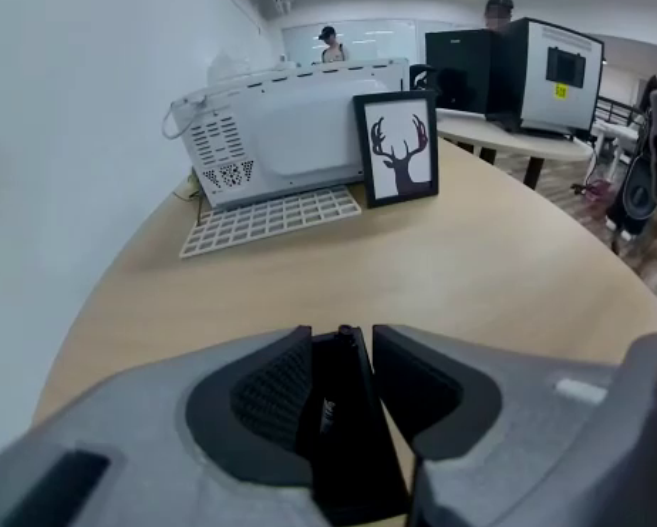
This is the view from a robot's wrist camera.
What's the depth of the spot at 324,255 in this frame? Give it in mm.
329 mm
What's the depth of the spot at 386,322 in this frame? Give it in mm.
242 mm
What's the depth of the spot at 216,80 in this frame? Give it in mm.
1043 mm
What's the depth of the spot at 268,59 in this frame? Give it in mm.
2781 mm
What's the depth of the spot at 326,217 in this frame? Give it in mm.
392 mm
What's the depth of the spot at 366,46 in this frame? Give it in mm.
3255 mm
